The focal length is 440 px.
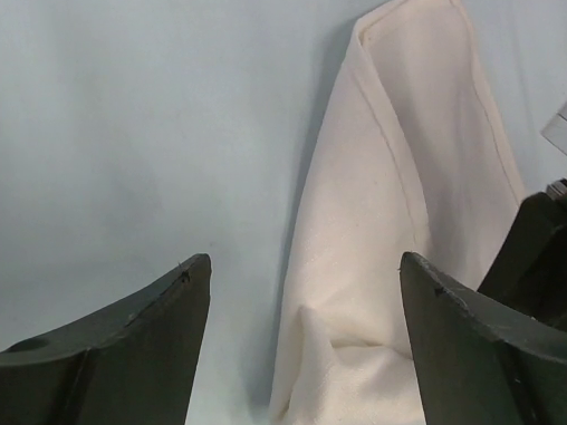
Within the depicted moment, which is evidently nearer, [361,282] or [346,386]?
[346,386]

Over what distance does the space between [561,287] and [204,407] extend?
6.65 inches

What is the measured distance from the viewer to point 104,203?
0.16m

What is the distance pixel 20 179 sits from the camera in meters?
0.14

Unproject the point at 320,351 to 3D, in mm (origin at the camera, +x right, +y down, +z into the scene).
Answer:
(16, 59, 183)

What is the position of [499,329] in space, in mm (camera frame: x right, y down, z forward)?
(41, 22, 80)

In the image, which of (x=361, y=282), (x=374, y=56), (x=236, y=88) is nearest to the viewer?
(x=236, y=88)

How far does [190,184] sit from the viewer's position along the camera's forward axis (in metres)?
0.18

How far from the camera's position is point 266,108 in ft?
0.66

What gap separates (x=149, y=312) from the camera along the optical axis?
95 mm

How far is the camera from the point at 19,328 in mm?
142

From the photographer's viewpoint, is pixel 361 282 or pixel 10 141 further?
pixel 361 282

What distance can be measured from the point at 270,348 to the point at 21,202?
112mm

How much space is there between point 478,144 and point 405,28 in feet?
0.32

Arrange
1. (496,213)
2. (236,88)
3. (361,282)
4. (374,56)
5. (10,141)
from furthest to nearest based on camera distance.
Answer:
(496,213) > (374,56) > (361,282) > (236,88) > (10,141)

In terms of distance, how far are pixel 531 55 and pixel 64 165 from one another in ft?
1.22

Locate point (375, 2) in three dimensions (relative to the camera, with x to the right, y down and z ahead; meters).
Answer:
(0.053, -0.119, 0.244)

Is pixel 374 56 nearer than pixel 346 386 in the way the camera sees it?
No

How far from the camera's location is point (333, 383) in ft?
0.58

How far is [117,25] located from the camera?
6.47 inches

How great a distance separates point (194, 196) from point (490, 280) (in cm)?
15.5

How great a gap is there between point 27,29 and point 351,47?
14.7cm

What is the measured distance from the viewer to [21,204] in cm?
14.4
